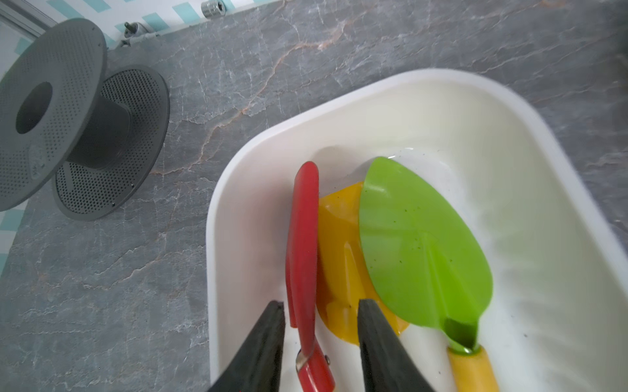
Question: On which side of the green shovel near (417, 245), right or left as the camera sees it, should a brace go so it doesn't tip when the gripper pulls it sideways?
Answer: left

Question: Which sideways direction, right or left, would not bring the gripper nearer to the green shovel near (417, 245) as the camera sees it?
Answer: left

